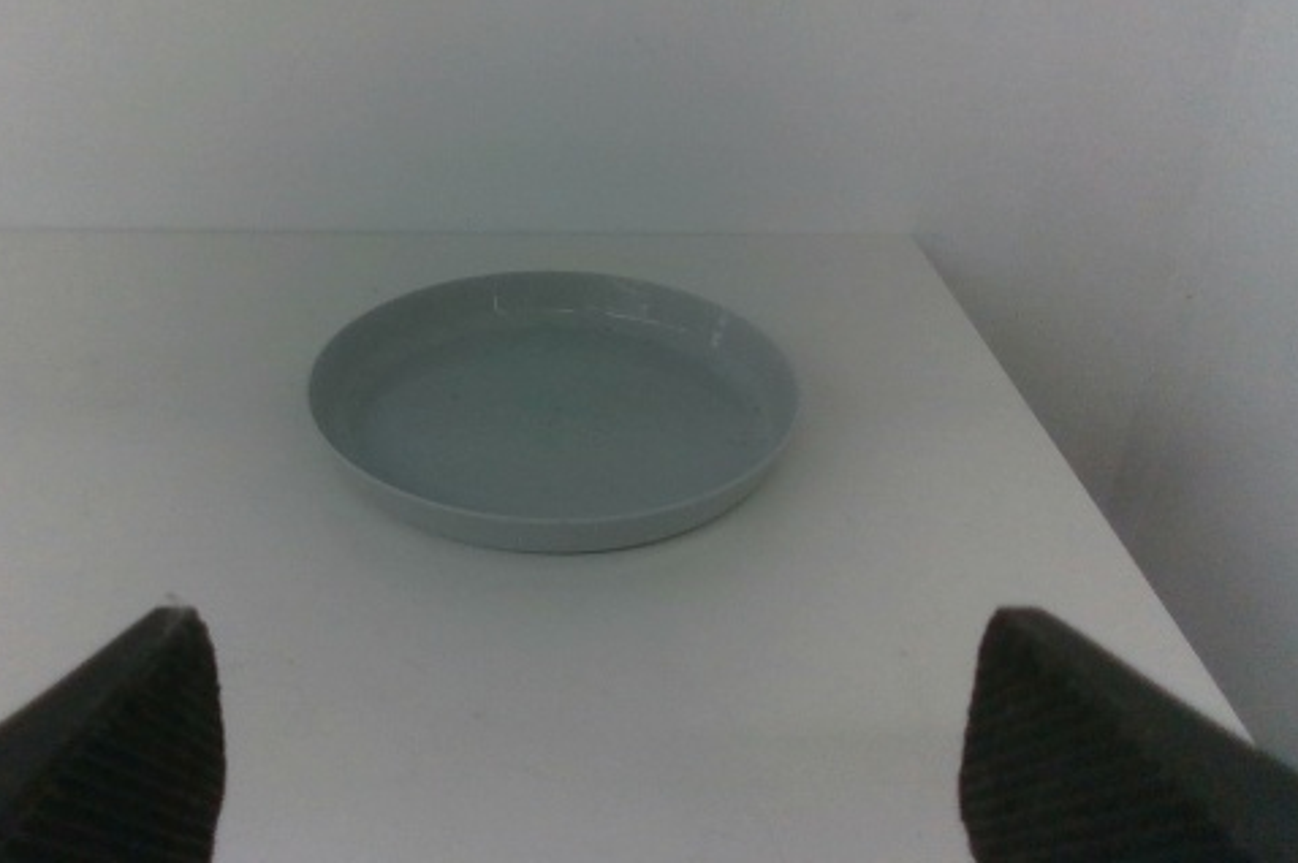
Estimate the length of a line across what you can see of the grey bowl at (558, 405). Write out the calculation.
Real size ≈ 18.0 cm
Edges: (313, 412), (794, 412)
Apparent size = 794 − 313 = 481 px
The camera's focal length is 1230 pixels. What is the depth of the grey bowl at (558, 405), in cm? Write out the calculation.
Distance = focal length × real size / apparent size = 1230 × 18.0 / 481 = 46.0 cm
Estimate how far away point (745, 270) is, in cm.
61.3
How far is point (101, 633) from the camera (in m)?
0.368
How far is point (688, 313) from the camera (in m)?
0.525
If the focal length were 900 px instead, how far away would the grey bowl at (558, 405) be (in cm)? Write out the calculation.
Distance = focal length × real size / apparent size = 900 × 18.0 / 481 = 33.7 cm
